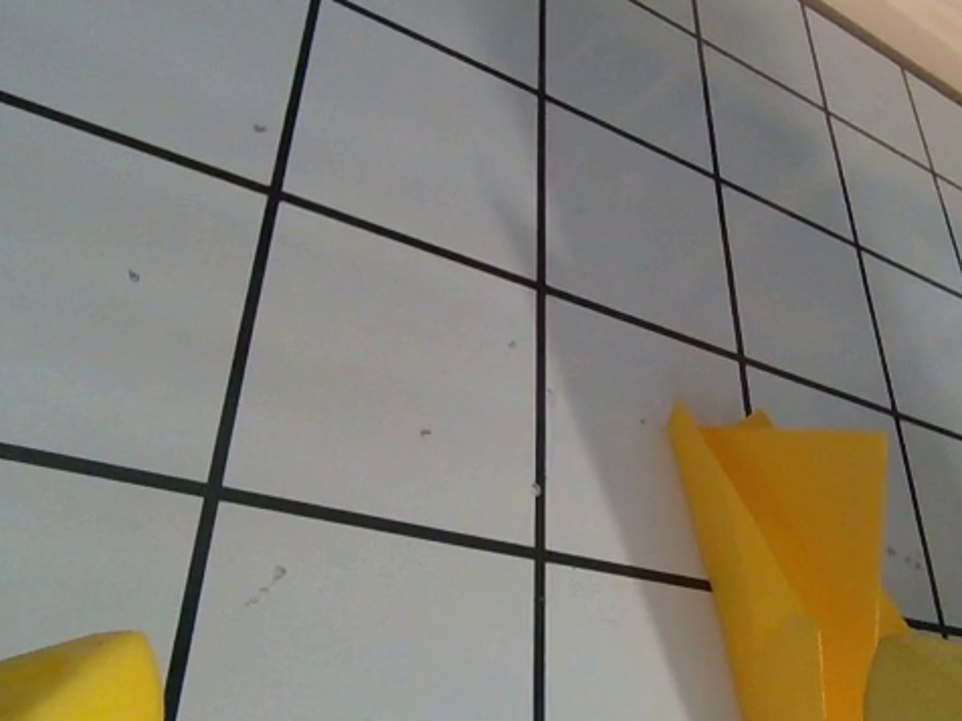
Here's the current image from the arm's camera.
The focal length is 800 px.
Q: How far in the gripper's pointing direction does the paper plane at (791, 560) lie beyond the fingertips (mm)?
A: 148 mm
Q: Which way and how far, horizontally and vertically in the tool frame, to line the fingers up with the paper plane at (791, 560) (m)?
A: Right 0.097 m / down 0.102 m
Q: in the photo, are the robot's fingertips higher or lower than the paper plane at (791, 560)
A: Lower
